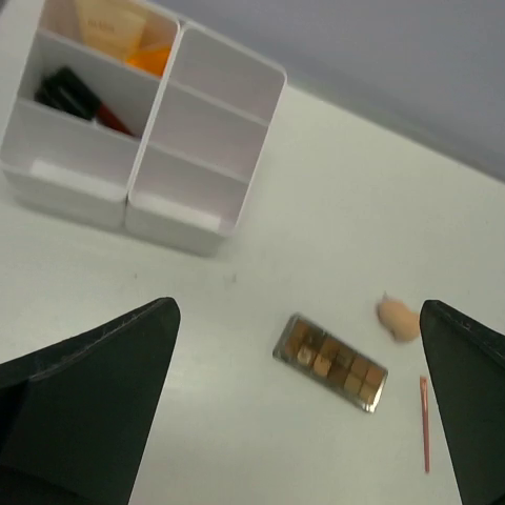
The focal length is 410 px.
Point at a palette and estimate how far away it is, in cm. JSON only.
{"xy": [305, 346], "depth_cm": 43.5}
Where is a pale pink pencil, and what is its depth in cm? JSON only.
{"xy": [425, 412], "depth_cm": 48.0}
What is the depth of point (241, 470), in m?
0.377
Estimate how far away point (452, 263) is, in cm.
57.6
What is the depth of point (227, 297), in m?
0.423
